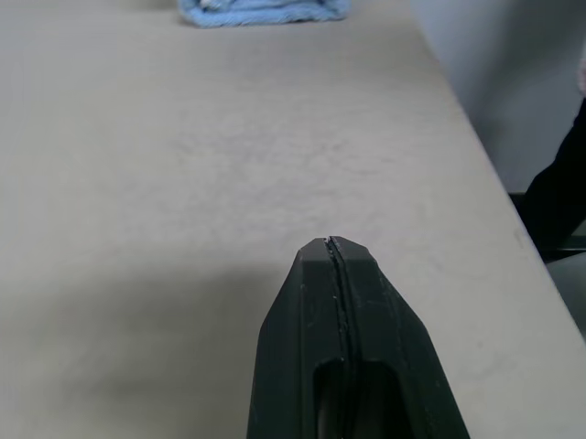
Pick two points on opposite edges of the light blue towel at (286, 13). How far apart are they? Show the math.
True size ~ 15.7 cm
Endpoints: (181, 13), (346, 13)
Apparent size = 346 - 181 = 165 px
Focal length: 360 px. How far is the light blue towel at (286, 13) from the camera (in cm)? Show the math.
Depth = focal length * true size / apparent size = 360 * 15.7 / 165 = 34.3 cm
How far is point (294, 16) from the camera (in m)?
0.34
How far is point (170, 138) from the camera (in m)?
0.22
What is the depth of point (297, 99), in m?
0.24
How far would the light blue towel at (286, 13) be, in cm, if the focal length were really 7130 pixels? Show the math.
Depth = focal length * true size / apparent size = 7130 * 15.7 / 165 = 678.4 cm
